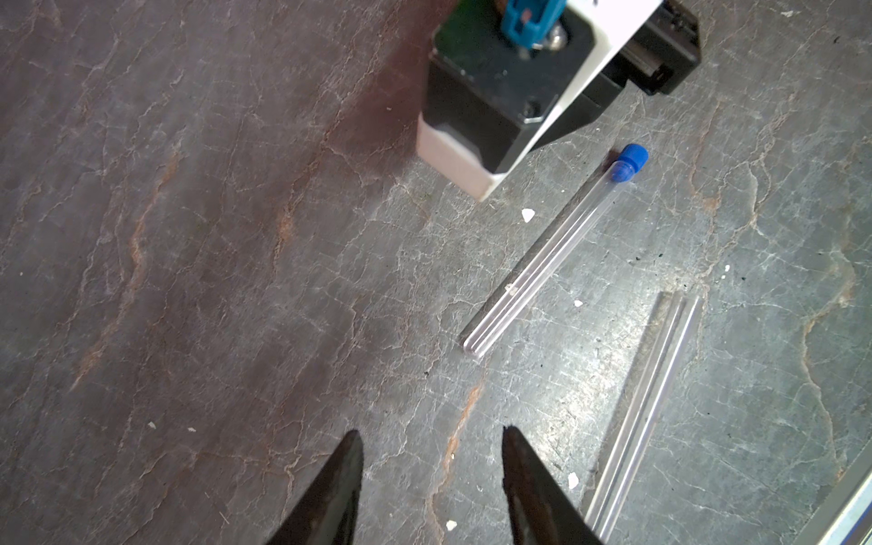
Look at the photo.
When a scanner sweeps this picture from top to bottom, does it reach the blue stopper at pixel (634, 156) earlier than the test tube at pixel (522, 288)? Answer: Yes.
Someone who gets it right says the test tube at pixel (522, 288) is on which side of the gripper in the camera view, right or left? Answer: Right.
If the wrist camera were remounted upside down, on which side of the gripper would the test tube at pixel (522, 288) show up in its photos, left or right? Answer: Left.
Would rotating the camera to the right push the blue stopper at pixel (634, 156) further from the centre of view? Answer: No.
